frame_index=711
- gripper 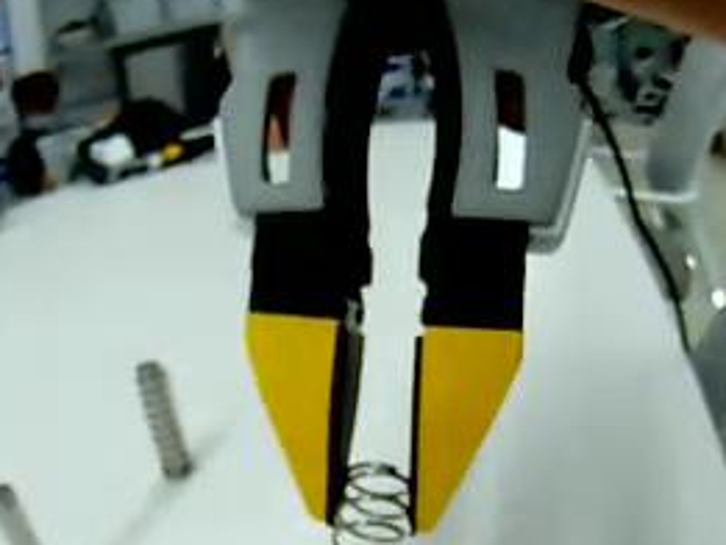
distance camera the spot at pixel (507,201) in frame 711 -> Approx. 11.5 cm.
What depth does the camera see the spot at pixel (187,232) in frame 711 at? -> Approx. 68.8 cm.
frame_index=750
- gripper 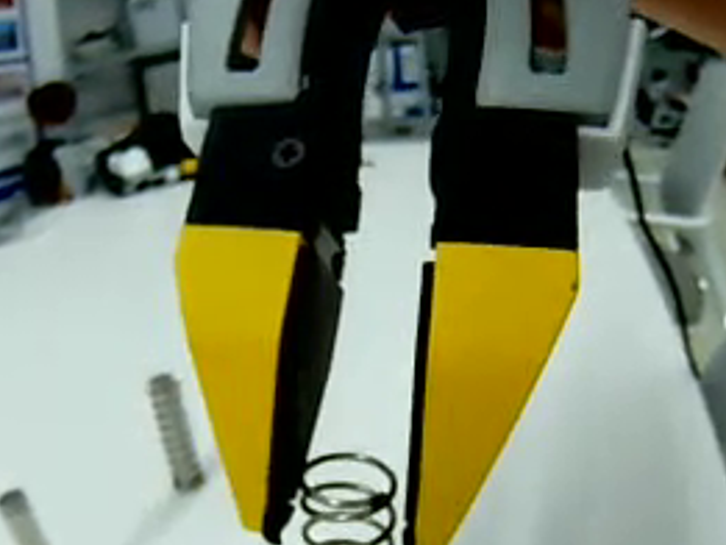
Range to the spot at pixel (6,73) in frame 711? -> Approx. 220.7 cm.
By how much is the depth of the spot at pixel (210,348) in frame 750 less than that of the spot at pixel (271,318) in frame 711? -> 3.5 cm.
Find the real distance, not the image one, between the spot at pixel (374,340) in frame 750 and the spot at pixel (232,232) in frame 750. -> Approx. 32.0 cm.
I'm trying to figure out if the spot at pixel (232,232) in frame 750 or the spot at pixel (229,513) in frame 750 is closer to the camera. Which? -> The spot at pixel (232,232) in frame 750.
